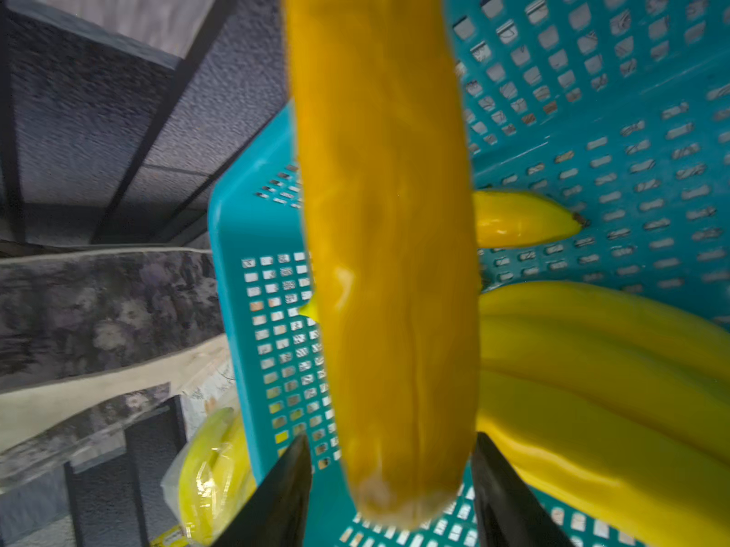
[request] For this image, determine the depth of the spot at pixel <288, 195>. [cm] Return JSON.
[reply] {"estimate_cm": 22.5}
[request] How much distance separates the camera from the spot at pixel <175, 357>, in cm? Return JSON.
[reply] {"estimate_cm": 41.0}
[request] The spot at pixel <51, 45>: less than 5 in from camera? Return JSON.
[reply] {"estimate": false}
